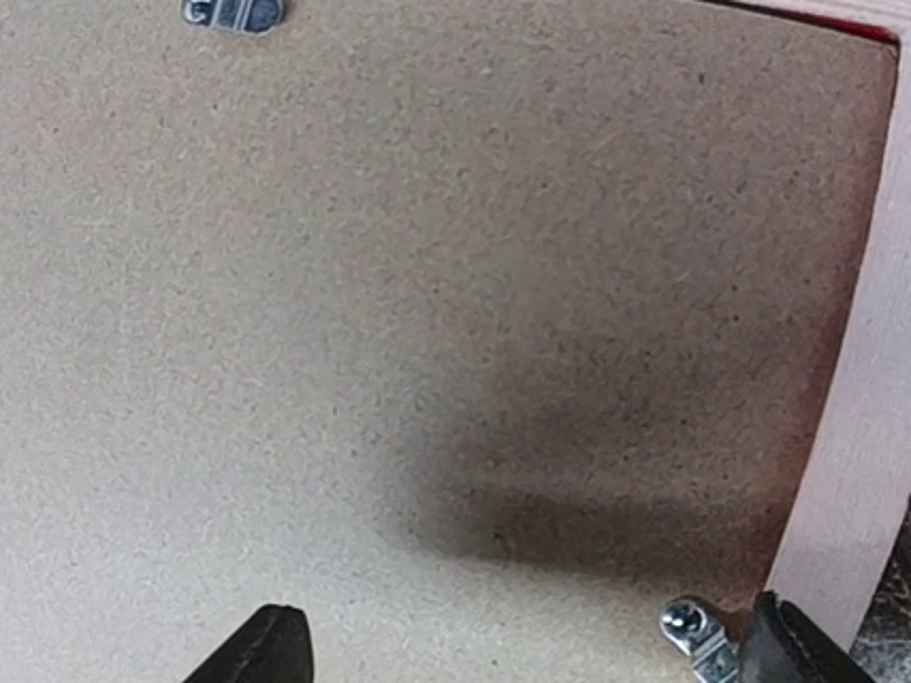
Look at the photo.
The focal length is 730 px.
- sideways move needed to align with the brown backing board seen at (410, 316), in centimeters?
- Left 1.8 cm
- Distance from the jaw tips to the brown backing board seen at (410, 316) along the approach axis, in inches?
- 1.5 in
